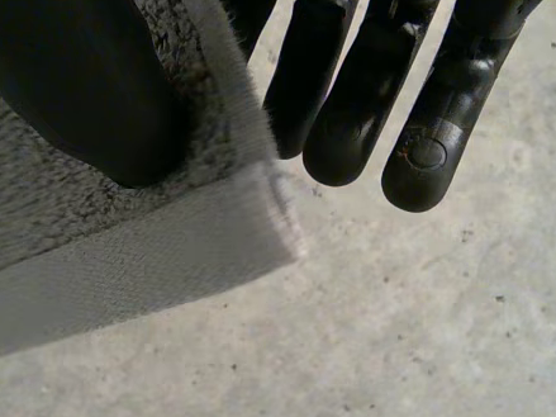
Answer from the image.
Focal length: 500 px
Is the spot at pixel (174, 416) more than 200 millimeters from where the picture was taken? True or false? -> True.
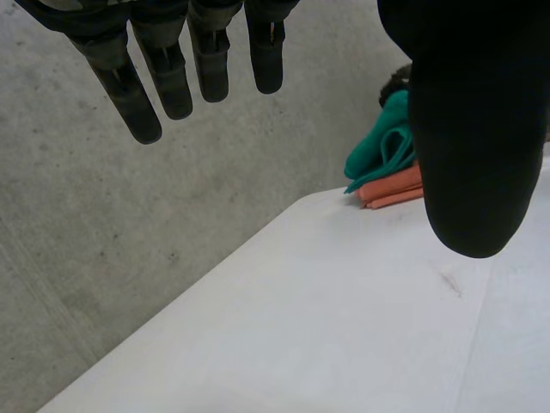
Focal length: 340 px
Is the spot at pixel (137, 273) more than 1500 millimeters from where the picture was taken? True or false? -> False.
